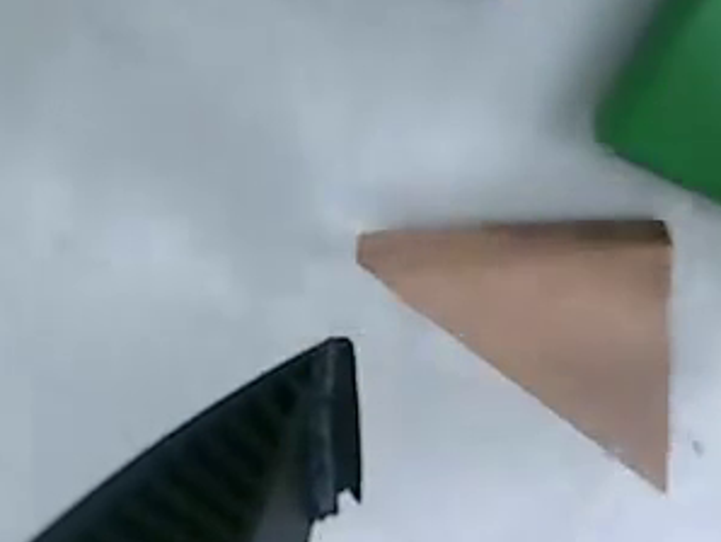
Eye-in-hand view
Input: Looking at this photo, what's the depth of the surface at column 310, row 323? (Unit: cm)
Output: about 13.7 cm
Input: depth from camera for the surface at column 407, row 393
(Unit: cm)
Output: about 13.9 cm
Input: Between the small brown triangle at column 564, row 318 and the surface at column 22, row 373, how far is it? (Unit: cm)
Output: about 7.4 cm
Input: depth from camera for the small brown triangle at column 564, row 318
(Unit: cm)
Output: about 12.9 cm
